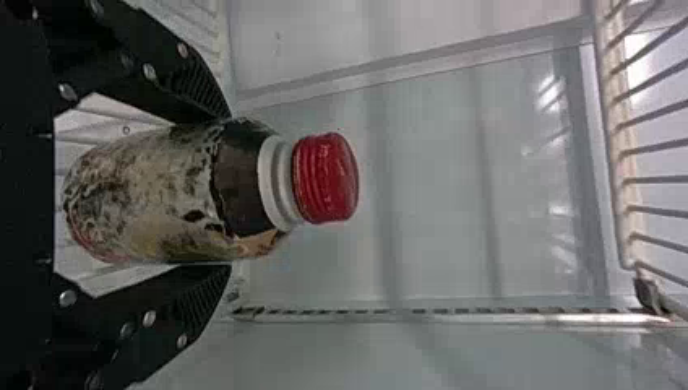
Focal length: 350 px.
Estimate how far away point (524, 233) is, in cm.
25.9
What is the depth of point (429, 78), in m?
0.278
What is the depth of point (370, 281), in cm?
29.5
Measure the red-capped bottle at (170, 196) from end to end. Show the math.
Actual size ≈ 13.6 cm
Opposite edges: (62, 207), (357, 177)
Size in the image = √((357 − 62)² + (207 − 177)²) = 297 px
